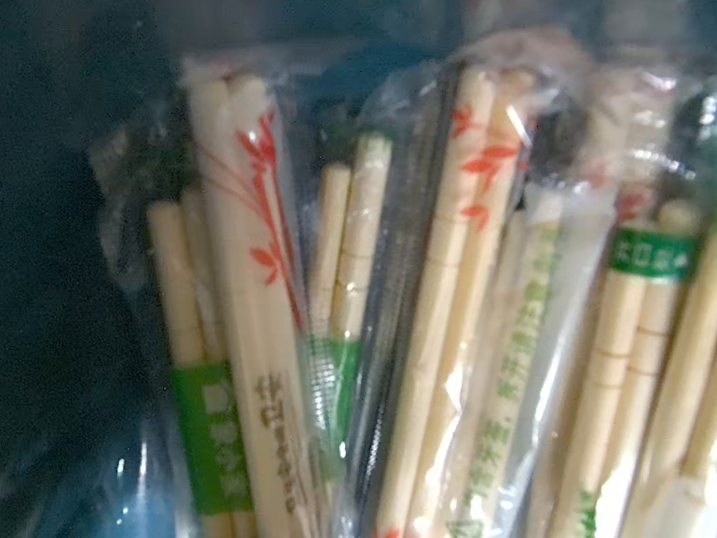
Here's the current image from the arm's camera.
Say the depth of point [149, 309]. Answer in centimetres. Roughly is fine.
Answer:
9 cm
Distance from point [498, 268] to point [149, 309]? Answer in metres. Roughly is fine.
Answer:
0.06 m
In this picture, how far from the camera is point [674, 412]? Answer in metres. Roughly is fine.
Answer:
0.09 m
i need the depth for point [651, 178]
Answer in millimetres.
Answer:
82 mm
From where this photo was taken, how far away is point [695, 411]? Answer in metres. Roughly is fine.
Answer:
0.08 m
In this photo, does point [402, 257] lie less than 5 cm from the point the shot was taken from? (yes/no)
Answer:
no
